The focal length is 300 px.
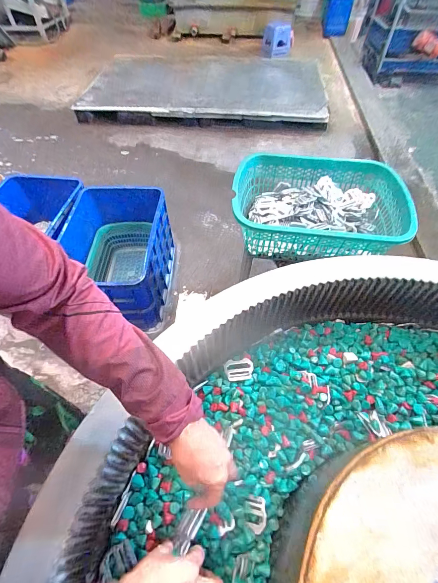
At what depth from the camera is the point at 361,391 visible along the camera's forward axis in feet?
1.898

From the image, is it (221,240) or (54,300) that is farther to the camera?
(221,240)

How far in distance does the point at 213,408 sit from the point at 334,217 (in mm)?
597

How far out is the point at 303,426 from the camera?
0.551m

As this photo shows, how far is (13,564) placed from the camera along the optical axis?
329 mm

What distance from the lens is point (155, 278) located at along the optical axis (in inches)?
54.05

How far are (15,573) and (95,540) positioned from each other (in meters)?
0.122

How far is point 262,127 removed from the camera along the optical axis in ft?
7.928

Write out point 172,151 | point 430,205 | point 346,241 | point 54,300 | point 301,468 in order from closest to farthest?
point 54,300 → point 301,468 → point 346,241 → point 430,205 → point 172,151

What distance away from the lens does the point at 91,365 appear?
32.0 cm

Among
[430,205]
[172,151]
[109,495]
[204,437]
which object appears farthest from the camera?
[172,151]

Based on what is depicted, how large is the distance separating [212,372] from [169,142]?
2.367m

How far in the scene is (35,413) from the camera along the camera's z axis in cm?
47.9

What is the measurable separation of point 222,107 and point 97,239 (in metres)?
1.557

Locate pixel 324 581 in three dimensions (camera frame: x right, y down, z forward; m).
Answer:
(0.113, 0.311, 0.317)

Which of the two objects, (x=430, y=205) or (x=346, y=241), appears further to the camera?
(x=430, y=205)

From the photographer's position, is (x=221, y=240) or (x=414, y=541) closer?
(x=414, y=541)

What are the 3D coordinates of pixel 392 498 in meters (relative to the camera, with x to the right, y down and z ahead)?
(0.208, 0.249, 0.355)

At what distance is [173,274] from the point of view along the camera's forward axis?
1743mm

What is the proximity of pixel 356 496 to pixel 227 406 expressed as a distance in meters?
0.248

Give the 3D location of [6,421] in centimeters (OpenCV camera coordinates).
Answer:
(-25.9, 15.9, 36.2)

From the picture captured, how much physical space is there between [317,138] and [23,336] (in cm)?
245.4

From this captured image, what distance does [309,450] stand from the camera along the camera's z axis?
0.548 m
